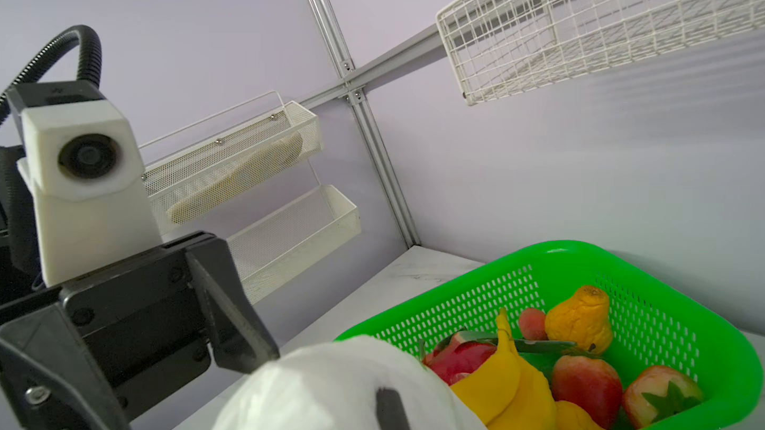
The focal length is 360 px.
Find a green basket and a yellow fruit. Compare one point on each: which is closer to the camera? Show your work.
Green basket: at (669, 331), depth ≈ 32.0 cm
Yellow fruit: at (577, 322), depth ≈ 38.5 cm
Compare the depths: 32.0 < 38.5
Answer: green basket
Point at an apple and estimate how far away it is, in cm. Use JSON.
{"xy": [584, 380], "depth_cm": 33.5}
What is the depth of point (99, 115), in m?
0.143
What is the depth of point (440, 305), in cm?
47.4
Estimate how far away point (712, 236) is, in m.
0.369
